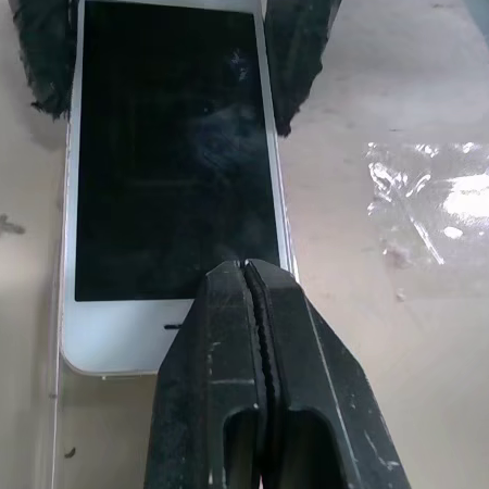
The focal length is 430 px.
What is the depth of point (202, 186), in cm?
11.0
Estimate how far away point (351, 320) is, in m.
0.105
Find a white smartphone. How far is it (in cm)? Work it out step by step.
Pixel: (174, 178)
Endpoints: (66, 185), (280, 185)
Size in the image = 280 - 66 = 214 px
Actual size ~ 5.4 cm
Distance = focal length * actual size / size in the image = 430 * 5.4 / 214 = 10.9 cm
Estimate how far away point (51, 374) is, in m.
0.088
